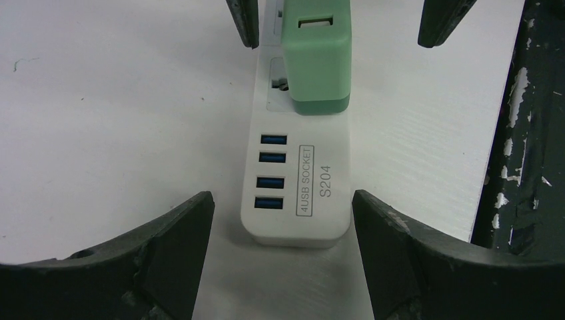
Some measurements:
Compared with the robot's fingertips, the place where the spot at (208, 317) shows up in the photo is lower.
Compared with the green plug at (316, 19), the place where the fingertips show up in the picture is lower.
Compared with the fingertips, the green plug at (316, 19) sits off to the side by 1.3 cm right.
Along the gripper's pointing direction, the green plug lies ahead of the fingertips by 2.5 cm.
